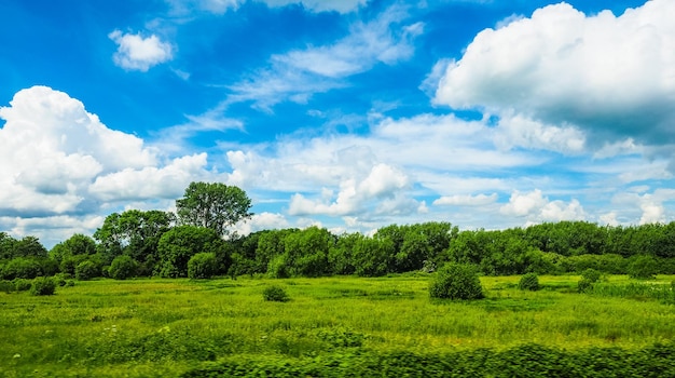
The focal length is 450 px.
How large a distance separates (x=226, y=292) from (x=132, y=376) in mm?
33854

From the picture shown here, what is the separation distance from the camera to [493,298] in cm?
3512

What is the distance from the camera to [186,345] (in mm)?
16516

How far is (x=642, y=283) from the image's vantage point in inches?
1742

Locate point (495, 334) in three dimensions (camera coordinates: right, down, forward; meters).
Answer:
(7.10, 6.52, 20.28)

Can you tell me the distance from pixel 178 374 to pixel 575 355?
1068 centimetres

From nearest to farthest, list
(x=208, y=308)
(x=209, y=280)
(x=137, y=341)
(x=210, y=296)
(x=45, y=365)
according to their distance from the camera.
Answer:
(x=45, y=365) → (x=137, y=341) → (x=208, y=308) → (x=210, y=296) → (x=209, y=280)

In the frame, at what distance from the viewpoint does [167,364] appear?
13.6 metres

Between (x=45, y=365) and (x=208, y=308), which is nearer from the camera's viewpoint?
(x=45, y=365)

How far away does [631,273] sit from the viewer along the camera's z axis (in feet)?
210

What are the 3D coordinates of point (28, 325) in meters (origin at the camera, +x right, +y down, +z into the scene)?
(-16.00, 7.07, 23.38)

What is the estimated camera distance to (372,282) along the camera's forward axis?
199ft

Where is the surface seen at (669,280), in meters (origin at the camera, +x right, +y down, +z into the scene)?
(39.36, 10.82, 53.56)

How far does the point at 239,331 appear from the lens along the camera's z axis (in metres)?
20.5

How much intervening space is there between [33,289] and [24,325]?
21.6 m

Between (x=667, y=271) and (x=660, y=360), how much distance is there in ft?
265

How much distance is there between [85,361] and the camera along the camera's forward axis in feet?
48.7

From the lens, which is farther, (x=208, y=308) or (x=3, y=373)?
(x=208, y=308)

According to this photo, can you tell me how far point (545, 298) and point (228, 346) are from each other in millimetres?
27986

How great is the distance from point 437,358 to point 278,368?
427 centimetres

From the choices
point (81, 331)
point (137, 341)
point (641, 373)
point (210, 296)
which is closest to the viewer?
point (641, 373)

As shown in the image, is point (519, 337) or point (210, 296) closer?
point (519, 337)

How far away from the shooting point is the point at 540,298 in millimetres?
35594
